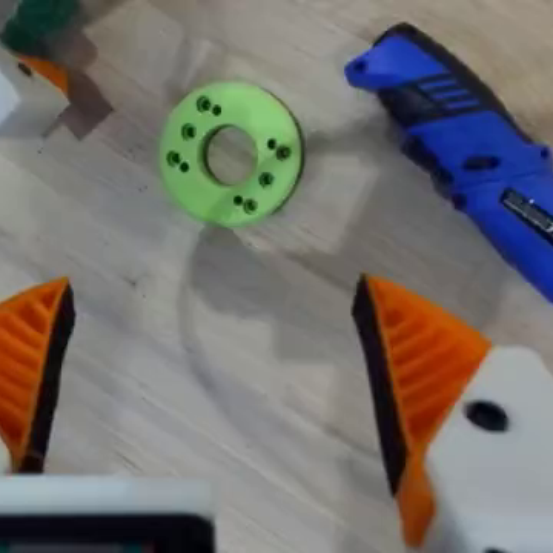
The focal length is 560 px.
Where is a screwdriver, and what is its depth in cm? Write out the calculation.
Position in the image: (496, 171)
Endpoints: (471, 221), (549, 148)
Span in pixels = √((549 − 471)² + (221 − 148)²) = 107 px
Physical span ≈ 5.6 cm
Depth = focal length × physical span ÷ span in pixels = 560 × 5.6 ÷ 107 = 29.3 cm
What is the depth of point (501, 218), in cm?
30.9
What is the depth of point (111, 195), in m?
0.391
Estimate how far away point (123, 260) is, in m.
0.399
